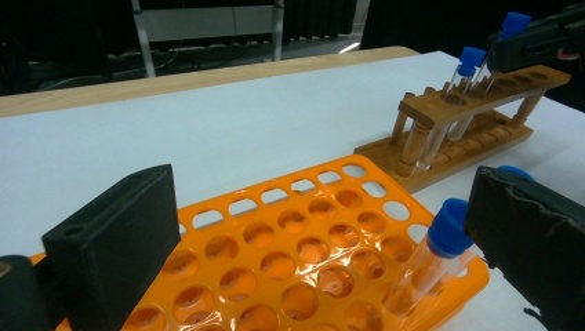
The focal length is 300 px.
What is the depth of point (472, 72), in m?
0.236
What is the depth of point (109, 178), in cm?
26.4
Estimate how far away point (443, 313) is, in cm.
15.0
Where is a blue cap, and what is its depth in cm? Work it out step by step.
Pixel: (447, 240)
Endpoints: (444, 202), (452, 257)
Span in the image = √((452 − 444)² + (257 − 202)²) = 56 px
True span ≈ 2.1 cm
Depth = focal length × true span ÷ span in the image = 300 × 2.1 ÷ 56 = 11.2 cm
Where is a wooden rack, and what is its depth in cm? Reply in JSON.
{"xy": [496, 131], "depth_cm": 36.1}
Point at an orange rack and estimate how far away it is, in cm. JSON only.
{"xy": [295, 258], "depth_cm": 16.3}
